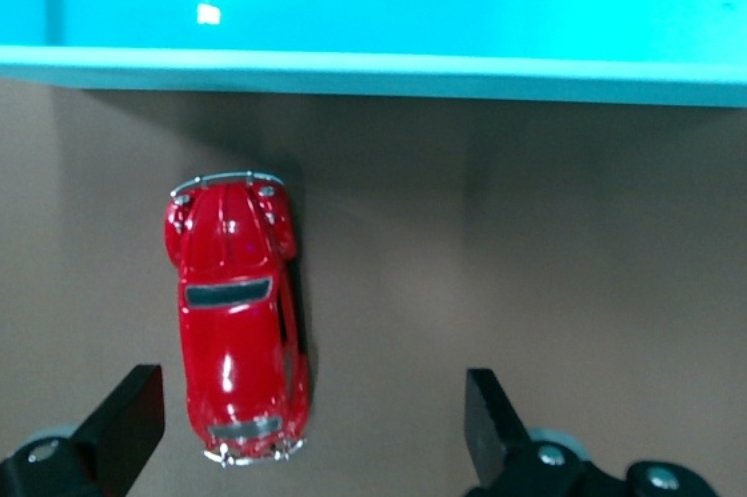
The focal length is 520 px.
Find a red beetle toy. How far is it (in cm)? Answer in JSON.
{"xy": [236, 317], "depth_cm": 18.3}
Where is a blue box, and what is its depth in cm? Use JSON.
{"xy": [456, 71], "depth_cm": 11.4}
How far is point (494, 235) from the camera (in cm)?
21.9
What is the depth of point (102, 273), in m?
0.206
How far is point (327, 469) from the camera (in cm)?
21.8
